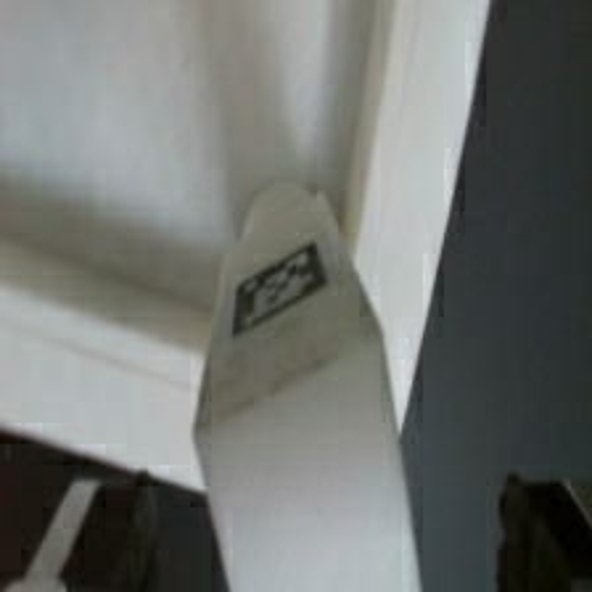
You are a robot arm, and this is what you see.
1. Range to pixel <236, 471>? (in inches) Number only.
2.7
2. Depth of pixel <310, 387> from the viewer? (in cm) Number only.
6.7
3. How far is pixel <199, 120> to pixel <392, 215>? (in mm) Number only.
69
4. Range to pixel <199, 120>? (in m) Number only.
0.146
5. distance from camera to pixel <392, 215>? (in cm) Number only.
13.1
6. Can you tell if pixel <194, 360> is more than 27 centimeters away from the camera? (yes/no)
No.
